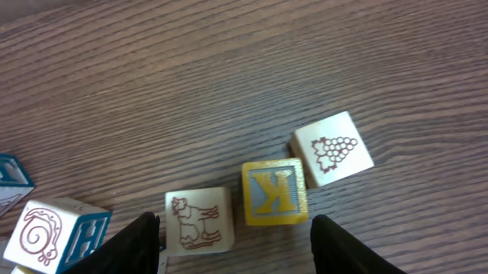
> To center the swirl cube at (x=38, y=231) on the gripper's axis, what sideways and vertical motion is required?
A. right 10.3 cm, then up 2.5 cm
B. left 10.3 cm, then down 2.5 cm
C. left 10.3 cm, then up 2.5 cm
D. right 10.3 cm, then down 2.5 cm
B.
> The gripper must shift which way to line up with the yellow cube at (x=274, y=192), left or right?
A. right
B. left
A.
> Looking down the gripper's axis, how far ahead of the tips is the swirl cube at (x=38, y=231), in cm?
2.0 cm.
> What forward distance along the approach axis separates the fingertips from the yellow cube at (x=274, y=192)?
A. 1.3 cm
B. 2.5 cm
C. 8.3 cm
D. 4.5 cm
B.
